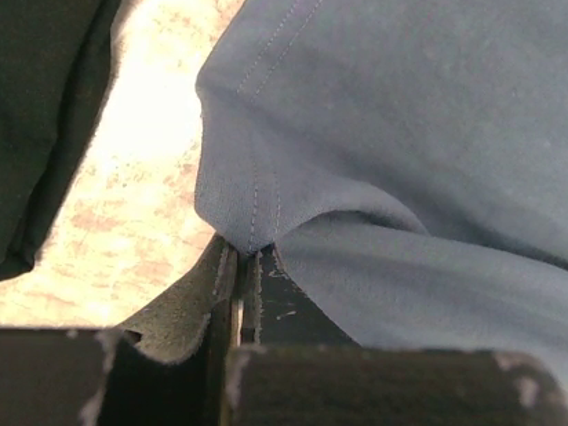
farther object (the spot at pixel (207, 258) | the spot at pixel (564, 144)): The spot at pixel (564, 144)
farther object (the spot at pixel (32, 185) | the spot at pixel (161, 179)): The spot at pixel (161, 179)
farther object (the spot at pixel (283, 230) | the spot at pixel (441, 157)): The spot at pixel (441, 157)
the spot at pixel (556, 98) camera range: 7.6 in
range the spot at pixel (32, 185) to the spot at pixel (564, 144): 7.5 in
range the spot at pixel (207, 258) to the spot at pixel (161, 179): 3.8 in
